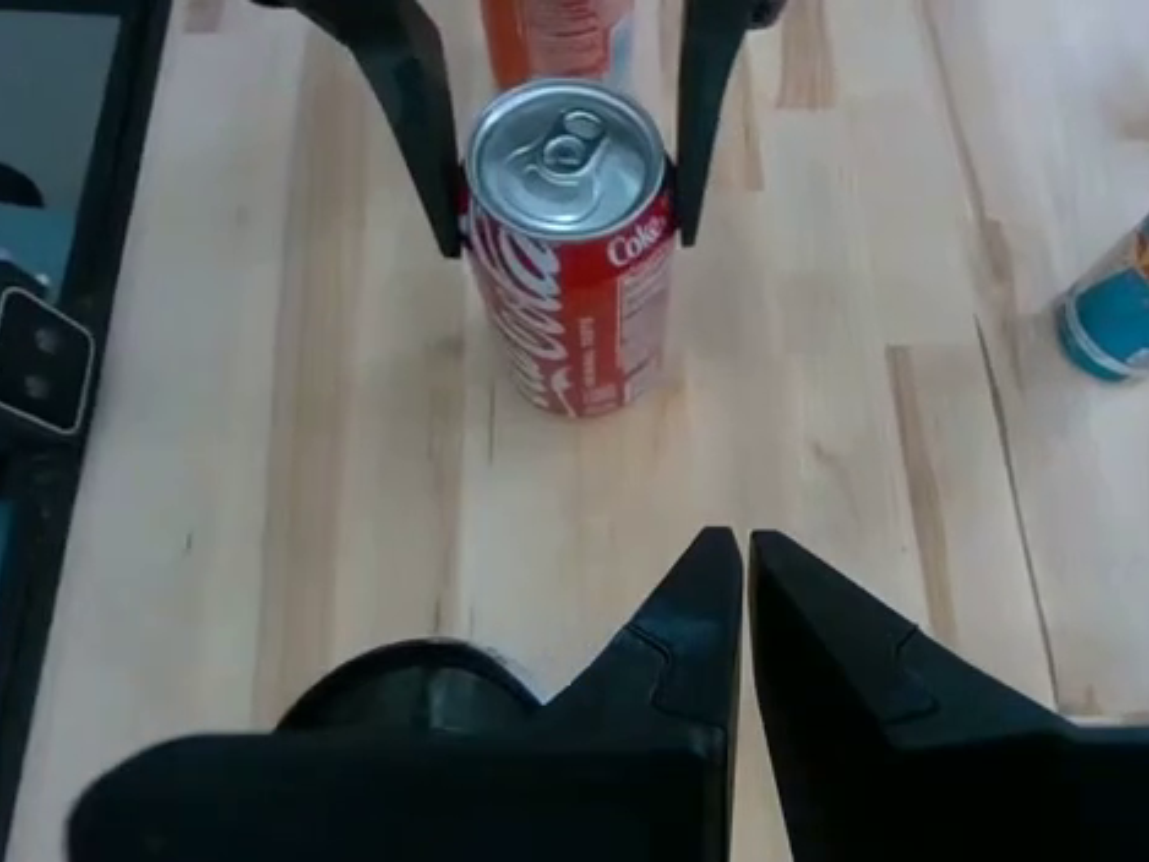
Q: Work out how far the red Coca-Cola can at x=572, y=233 is from the camera's viewpoint. Reply in plain English.
A: About 8.2 inches from the camera.
Q: Hey, how wide's the red Coca-Cola can at x=572, y=233? Reply in plain English.
A: Probably around 2.3 inches.
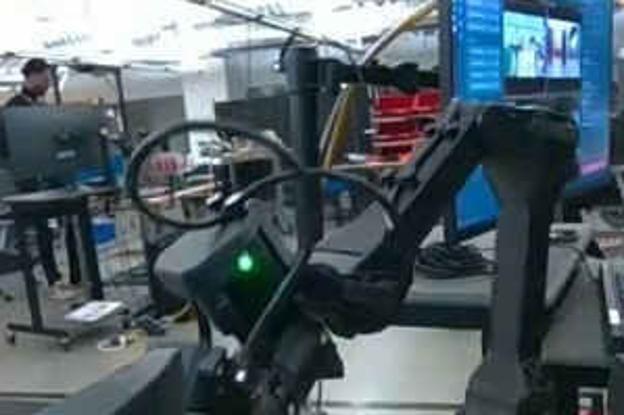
Q: Work out how far the monitor at x=55, y=132 is from the camera's viewpoint. Reply in plain English.
A: About 157.3 inches from the camera.
Q: Hey, how wide's the monitor at x=55, y=132? Reply in plain English.
A: Probably around 21.7 inches.
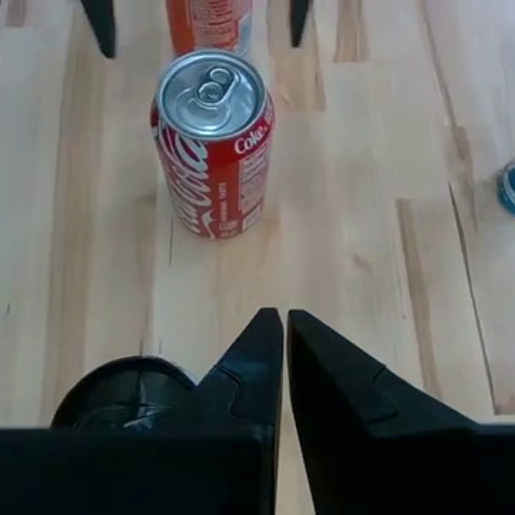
Q: Work out how far the red Coca-Cola can at x=212, y=112 is from the camera's viewpoint. Reply in plain English.
A: About 8.9 inches from the camera.
